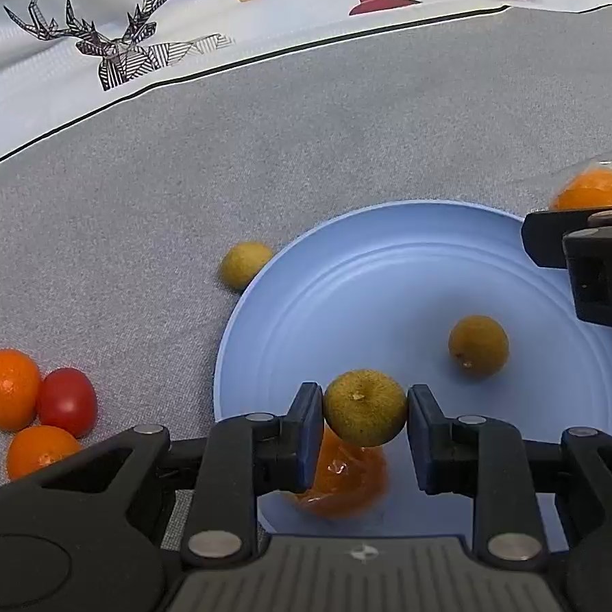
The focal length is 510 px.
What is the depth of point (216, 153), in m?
0.32
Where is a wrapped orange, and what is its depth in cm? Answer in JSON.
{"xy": [345, 483], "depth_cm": 18.0}
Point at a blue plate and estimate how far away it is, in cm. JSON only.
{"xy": [314, 308], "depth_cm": 24.8}
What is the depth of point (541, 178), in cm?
32.2
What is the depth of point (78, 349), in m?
0.23
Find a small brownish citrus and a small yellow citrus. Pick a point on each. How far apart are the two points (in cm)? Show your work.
Small brownish citrus: at (477, 346), depth ≈ 22.3 cm
Small yellow citrus: at (244, 264), depth ≈ 25.6 cm
Offset in the image plane ≈ 11.8 cm
Depth offset = 25.6 − 22.3 = 3.3 cm
Total distance = √(offset in the image plane² + depth offset²) = √(11.8² + 3.3²) = 12.3 cm
